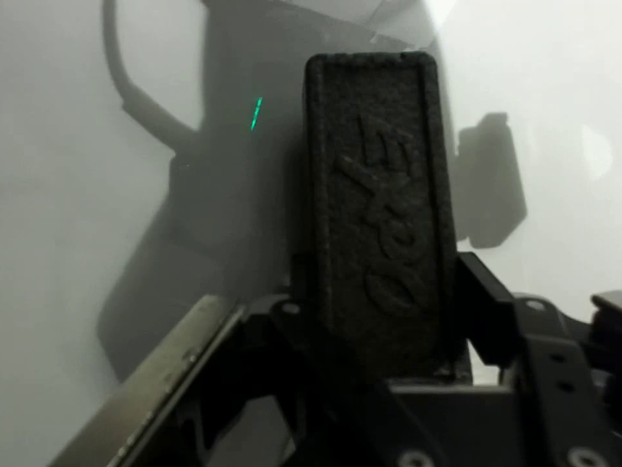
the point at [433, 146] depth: 16.4 centimetres
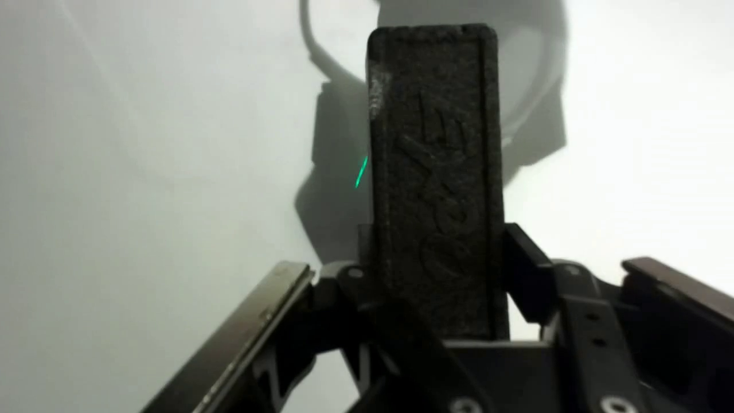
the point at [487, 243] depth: 15.2 centimetres
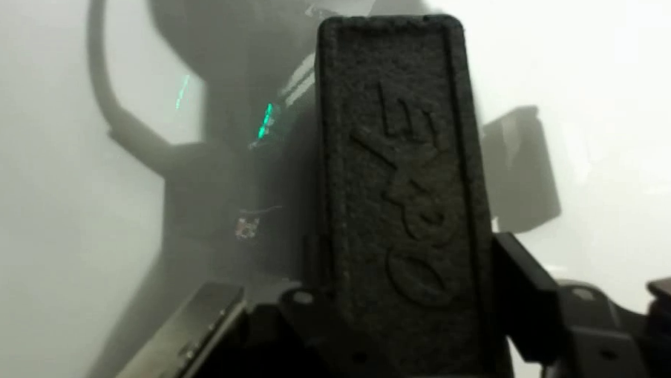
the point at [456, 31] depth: 17.8 centimetres
